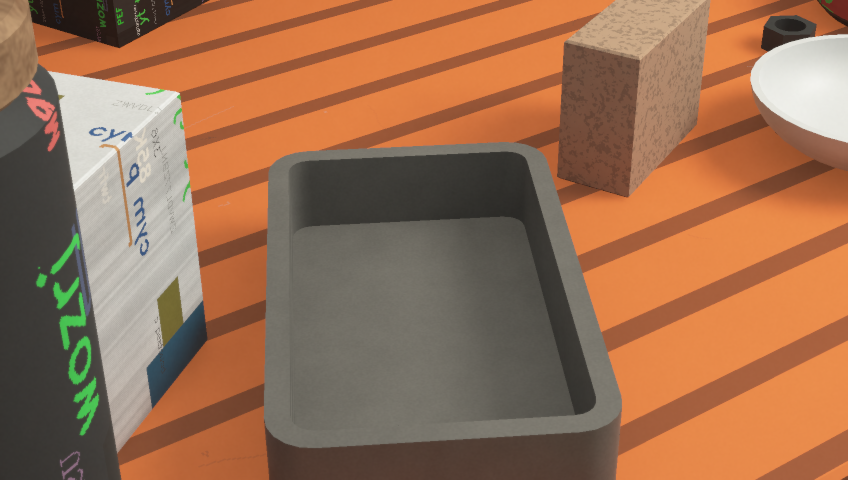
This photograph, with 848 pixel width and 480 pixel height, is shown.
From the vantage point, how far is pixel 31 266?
25.8 cm

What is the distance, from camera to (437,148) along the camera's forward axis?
0.46m

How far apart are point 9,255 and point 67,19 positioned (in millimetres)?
368

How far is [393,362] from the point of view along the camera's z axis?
0.41 m

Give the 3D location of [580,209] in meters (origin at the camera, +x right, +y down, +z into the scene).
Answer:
(0.053, -0.010, 0.481)

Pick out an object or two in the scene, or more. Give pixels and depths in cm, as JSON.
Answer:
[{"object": "box", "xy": [630, 91], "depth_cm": 46.5}]

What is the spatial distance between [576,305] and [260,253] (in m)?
0.12

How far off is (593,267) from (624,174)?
1.82 inches

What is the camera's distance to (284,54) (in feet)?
1.92

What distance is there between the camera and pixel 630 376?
0.40 metres

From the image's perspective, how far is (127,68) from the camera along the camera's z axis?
22.65 inches

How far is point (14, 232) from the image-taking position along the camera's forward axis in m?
0.25

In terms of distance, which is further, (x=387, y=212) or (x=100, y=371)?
(x=387, y=212)

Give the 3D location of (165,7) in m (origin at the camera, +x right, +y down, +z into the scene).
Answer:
(-0.111, -0.100, 0.608)

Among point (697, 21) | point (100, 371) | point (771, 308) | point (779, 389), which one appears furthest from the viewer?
point (697, 21)

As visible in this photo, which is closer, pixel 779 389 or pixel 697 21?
pixel 779 389

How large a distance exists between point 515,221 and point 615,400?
5.02 inches

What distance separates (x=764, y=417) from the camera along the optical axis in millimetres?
388
